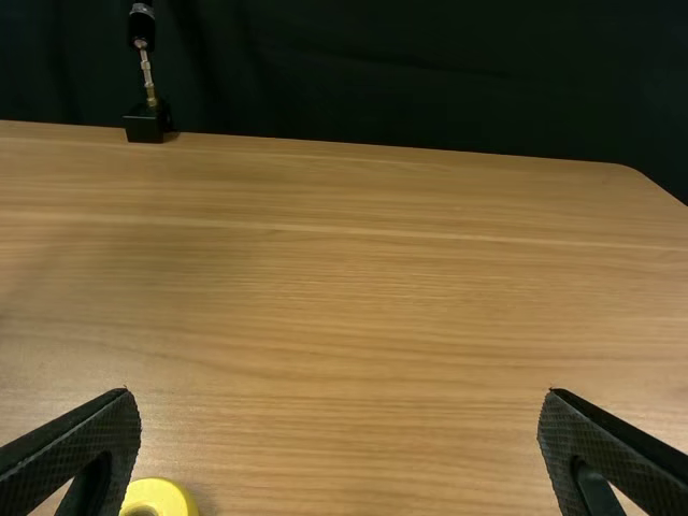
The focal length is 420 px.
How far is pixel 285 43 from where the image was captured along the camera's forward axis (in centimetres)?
62.8

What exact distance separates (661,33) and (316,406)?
703mm

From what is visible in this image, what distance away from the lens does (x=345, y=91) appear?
0.66 m

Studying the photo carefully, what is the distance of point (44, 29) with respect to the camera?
0.63 meters

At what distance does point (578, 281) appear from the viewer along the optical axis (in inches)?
14.97

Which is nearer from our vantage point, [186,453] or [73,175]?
[186,453]

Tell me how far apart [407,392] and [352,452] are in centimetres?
5.6

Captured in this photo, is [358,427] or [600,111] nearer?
[358,427]

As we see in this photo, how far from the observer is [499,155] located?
60.9cm

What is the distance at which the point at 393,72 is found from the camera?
639 mm

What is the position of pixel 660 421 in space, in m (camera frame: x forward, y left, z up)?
(0.266, -0.208, -0.105)

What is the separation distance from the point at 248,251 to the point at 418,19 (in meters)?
0.45

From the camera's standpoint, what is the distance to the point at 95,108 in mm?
693

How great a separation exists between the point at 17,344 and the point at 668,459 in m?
0.34

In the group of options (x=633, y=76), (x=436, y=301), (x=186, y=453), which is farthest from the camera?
(x=633, y=76)

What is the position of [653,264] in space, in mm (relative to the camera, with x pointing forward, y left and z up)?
(410, -313, -5)

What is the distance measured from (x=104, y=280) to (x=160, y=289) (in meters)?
0.05

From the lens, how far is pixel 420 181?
0.52 meters

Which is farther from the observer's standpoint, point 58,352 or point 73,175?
point 73,175

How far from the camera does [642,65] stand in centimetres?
60.5

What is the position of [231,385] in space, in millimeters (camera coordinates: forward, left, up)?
(264, 67, -80)

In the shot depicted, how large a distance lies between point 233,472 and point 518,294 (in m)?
0.27

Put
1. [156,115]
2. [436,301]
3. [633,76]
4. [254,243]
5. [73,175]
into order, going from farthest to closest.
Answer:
[633,76] > [156,115] > [73,175] > [254,243] > [436,301]
